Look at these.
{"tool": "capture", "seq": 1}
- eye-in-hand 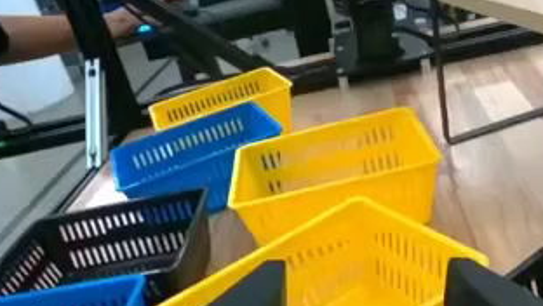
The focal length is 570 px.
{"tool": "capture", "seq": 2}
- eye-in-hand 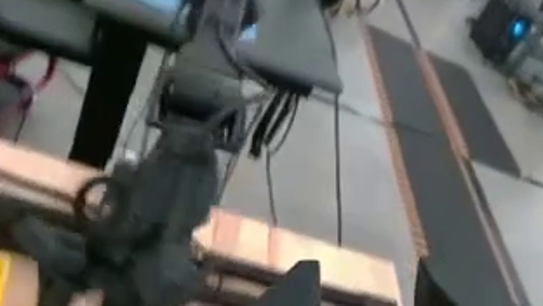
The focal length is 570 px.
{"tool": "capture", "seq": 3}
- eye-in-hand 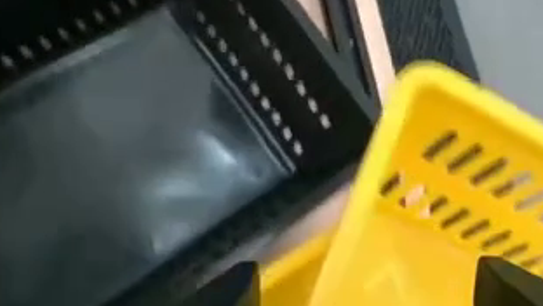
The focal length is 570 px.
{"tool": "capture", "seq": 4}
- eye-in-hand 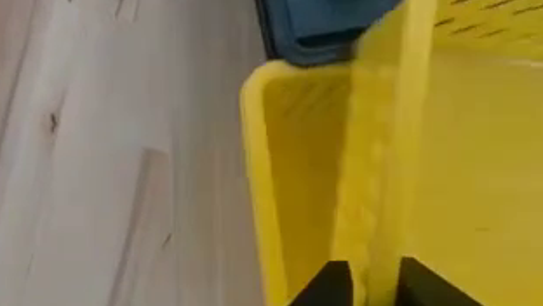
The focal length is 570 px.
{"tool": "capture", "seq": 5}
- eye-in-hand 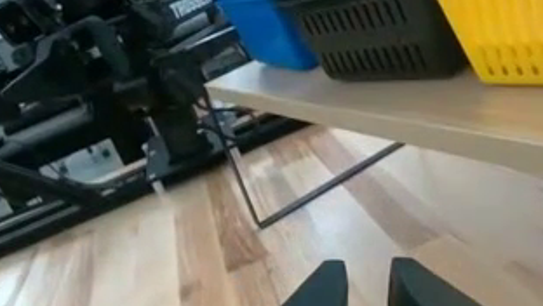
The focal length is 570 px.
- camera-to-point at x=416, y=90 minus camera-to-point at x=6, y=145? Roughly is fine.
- Close to -85 centimeters.
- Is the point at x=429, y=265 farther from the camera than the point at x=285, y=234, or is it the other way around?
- The point at x=285, y=234 is further.
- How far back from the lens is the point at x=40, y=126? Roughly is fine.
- 119 centimeters or so.
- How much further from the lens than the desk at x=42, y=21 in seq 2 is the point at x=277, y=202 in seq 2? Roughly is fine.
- 132 centimeters behind.
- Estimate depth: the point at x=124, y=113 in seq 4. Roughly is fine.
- Roughly 35 centimeters.
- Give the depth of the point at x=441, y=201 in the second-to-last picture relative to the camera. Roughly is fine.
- I'd estimate 16 centimeters.
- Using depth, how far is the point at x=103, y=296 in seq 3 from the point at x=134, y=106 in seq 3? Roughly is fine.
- It comes to 7 centimeters.
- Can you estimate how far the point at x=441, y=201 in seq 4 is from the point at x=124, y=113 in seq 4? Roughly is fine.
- Just about 23 centimeters.
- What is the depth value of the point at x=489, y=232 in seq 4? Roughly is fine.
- Close to 16 centimeters.
